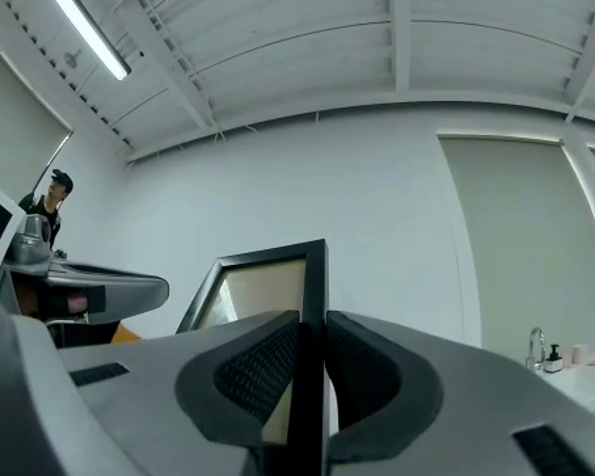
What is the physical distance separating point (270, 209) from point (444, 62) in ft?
5.893

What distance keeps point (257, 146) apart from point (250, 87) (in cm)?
57.1

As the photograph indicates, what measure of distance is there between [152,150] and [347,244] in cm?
276.6

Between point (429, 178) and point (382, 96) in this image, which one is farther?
point (382, 96)

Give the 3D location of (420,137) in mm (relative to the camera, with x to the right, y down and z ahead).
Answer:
(898, -729, 1178)

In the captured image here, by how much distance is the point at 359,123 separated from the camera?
1401 mm

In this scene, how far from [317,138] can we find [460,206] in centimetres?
115.3

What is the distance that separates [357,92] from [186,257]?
6.126ft

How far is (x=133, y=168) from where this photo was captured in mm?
2523

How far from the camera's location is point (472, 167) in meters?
1.054

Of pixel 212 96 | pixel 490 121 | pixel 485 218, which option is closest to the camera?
pixel 485 218

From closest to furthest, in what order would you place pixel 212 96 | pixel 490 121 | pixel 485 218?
1. pixel 485 218
2. pixel 490 121
3. pixel 212 96

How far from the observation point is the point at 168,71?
1.228 m

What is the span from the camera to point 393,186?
110.6 cm

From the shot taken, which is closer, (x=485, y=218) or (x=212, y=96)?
(x=485, y=218)

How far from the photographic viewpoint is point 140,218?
73.29 inches

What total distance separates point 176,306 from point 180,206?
88.8cm

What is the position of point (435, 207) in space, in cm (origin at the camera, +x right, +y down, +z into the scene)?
(79.2, -15.8, 97.3)

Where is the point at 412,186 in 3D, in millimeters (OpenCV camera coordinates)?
(701, -303, 1066)

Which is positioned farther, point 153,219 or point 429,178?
point 153,219

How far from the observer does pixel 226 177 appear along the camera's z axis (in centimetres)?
162.2

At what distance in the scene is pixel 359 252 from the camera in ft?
3.383

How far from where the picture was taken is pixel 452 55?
0.863 metres
